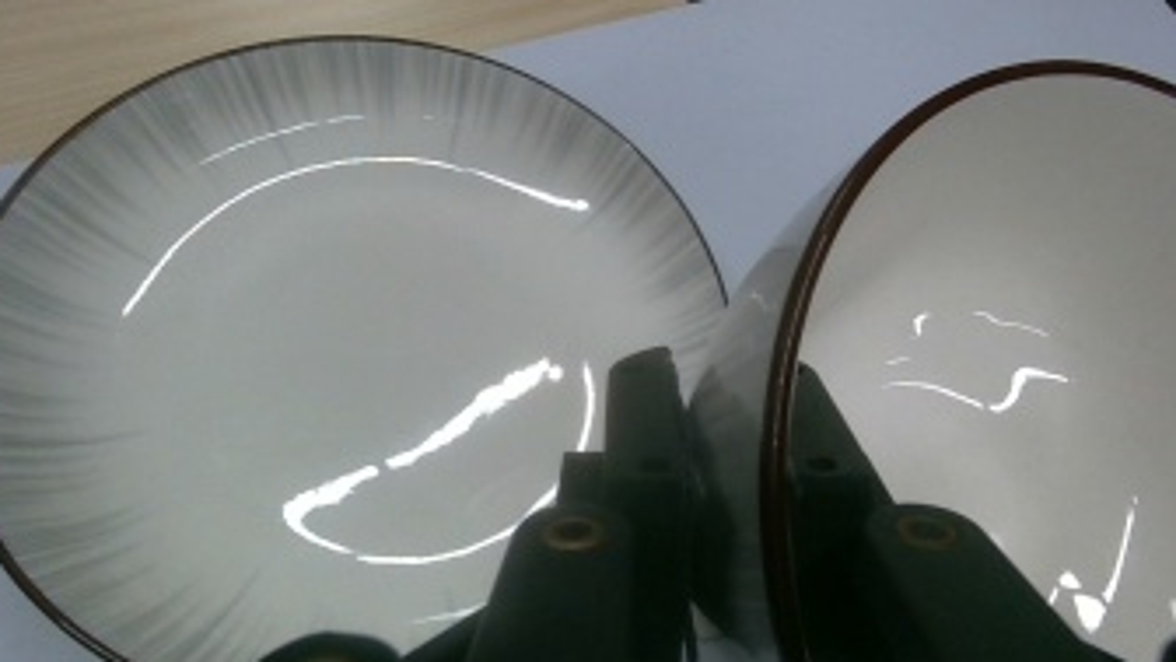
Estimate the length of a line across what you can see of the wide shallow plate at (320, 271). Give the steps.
Actual size ≈ 17.3 cm
Edges: (46, 611), (535, 80)
Size in pixels = √((535 − 46)² + (611 − 80)²) = 722 px
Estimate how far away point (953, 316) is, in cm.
12.5
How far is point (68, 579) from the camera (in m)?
0.149
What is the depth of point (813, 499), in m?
0.071
